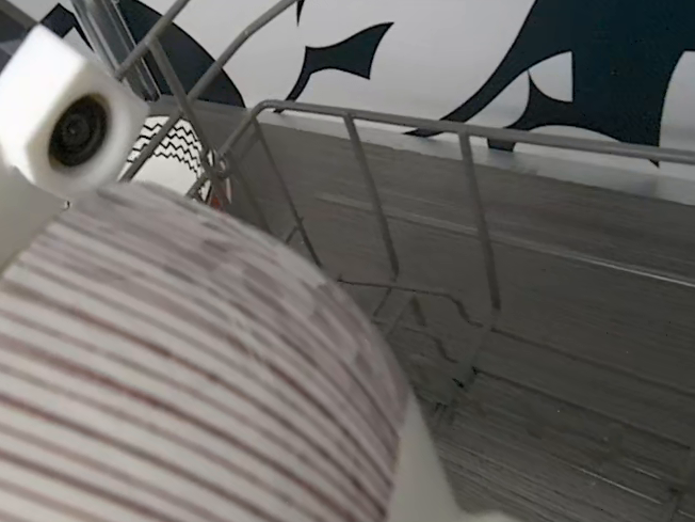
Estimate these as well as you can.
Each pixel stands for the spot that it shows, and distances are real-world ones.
* **spatial distance pixel (x=213, y=381) to pixel (x=84, y=503):** 16mm
* **pixel (x=328, y=84) distance to camera:** 653mm
* **camera proximity pixel (x=303, y=367) vs pixel (x=434, y=60):** Pixel (x=303, y=367)
* **3D distance between pixel (x=328, y=84) and pixel (x=195, y=345):** 606mm
* **pixel (x=213, y=381) camera depth:** 65mm
* **spatial distance pixel (x=307, y=483) to pixel (x=303, y=367):** 11mm
